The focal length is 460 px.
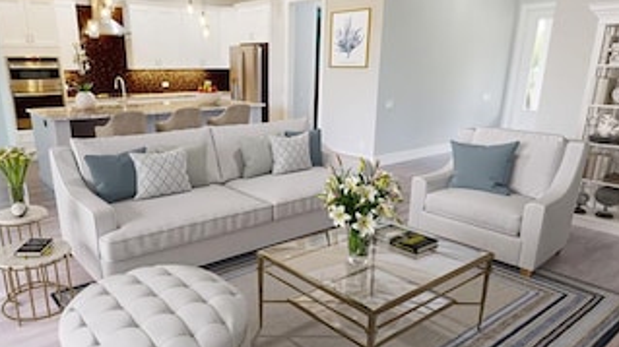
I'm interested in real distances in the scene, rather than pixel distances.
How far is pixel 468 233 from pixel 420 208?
0.42 metres

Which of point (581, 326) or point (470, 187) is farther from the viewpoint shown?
point (470, 187)

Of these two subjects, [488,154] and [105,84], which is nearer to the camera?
[488,154]

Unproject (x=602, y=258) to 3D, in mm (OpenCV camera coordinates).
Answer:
(2183, 664, 3664)

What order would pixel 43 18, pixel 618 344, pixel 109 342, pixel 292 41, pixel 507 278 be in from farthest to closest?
pixel 292 41, pixel 43 18, pixel 507 278, pixel 618 344, pixel 109 342

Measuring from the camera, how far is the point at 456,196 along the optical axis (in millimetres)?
3600

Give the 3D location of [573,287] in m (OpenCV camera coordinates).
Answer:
(1.71, 0.77, 3.16)

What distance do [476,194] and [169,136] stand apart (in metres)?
2.36

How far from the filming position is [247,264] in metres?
3.28

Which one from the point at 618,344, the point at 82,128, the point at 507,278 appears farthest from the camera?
the point at 82,128

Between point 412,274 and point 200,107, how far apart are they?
4.09 meters

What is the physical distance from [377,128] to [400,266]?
3.99 meters

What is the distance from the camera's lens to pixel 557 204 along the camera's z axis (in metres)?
3.30

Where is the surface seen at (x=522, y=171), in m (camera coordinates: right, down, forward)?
(1.60, 0.00, 3.70)

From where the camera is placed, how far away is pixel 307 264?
2.39 m

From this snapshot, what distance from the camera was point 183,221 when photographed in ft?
9.42

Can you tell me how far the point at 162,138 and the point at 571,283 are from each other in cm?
303

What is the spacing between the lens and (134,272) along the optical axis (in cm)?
213

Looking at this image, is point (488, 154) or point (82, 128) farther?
point (82, 128)

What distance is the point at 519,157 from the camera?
3730 millimetres

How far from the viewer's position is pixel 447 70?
22.9ft

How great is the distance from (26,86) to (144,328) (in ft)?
20.2

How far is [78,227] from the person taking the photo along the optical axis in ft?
9.45
